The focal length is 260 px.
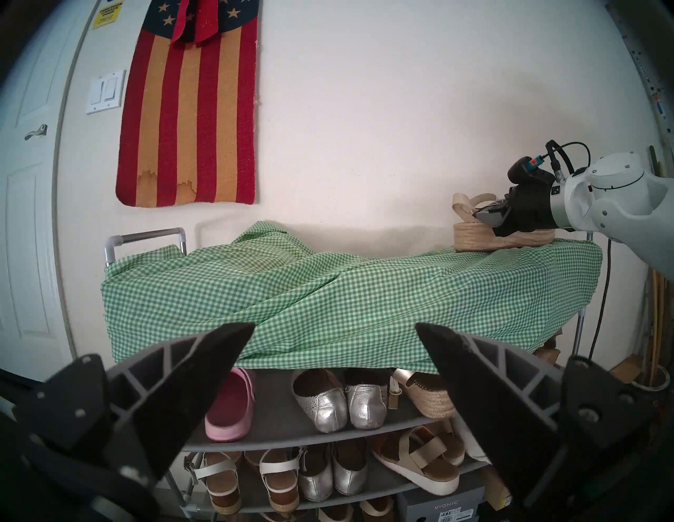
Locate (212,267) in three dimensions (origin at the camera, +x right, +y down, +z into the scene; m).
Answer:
(-0.158, 0.010, 0.321)

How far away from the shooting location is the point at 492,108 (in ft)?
2.29

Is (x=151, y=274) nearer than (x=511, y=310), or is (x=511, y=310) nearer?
(x=151, y=274)

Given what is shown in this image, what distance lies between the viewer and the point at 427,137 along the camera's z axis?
0.68 metres

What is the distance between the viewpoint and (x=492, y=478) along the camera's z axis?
486 millimetres

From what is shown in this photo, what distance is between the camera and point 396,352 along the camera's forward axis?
0.34 metres

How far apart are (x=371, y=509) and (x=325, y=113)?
3.062 feet

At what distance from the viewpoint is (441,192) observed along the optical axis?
2.289 feet

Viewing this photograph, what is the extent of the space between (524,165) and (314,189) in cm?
45.1

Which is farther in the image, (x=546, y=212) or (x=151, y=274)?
(x=546, y=212)

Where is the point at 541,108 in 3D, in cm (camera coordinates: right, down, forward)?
(70.3, -51.7, 72.5)

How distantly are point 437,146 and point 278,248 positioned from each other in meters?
0.53

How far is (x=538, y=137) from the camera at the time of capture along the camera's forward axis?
0.73m

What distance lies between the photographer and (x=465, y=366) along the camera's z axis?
3.20 inches

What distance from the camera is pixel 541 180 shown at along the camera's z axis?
33.1 centimetres

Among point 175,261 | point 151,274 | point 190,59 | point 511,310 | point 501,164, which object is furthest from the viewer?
point 501,164

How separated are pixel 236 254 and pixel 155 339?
6.28 inches

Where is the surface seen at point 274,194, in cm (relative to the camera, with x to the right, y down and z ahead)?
(-15.1, -16.4, 63.0)

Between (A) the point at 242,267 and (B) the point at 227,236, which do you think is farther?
(B) the point at 227,236

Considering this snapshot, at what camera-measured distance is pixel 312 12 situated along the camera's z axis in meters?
0.59

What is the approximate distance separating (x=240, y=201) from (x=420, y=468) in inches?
27.09

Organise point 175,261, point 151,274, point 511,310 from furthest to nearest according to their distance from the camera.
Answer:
point 511,310, point 175,261, point 151,274

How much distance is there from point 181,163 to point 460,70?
817mm
